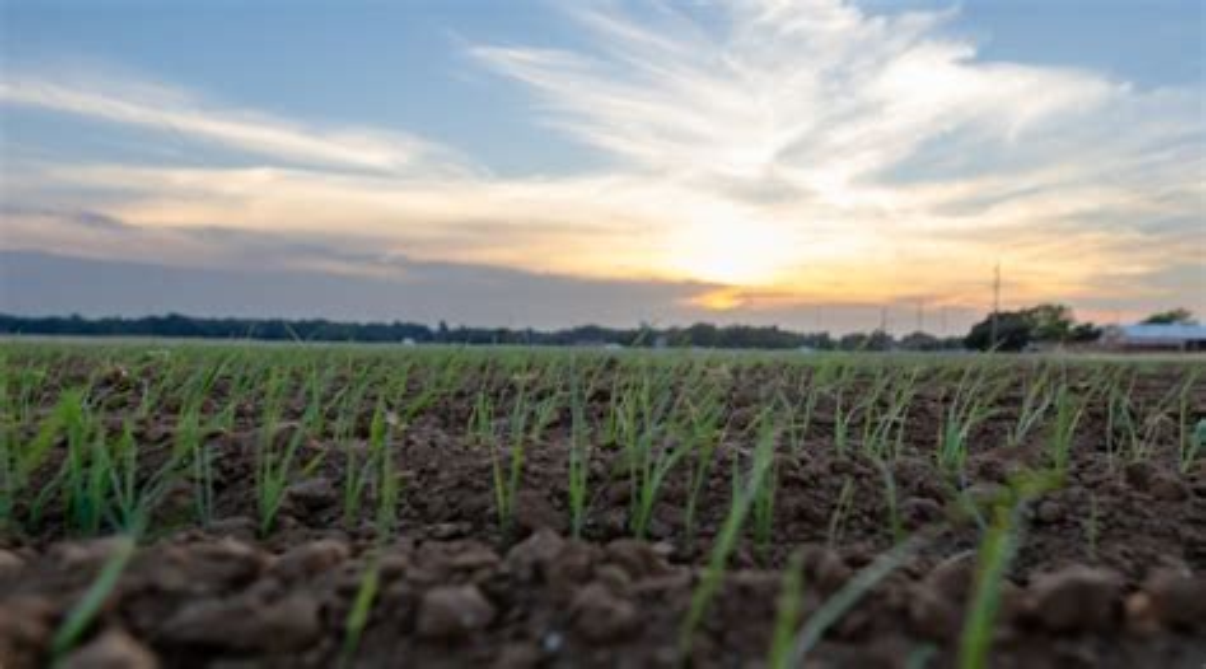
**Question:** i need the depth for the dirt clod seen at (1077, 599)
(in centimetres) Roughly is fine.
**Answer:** 43 cm, roughly.

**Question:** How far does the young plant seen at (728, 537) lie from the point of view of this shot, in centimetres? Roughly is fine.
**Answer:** Somewhere near 45 cm.

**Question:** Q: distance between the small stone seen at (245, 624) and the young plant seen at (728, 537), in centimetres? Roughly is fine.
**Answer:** Roughly 19 cm.

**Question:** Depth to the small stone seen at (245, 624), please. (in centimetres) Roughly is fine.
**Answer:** The depth is 41 cm.

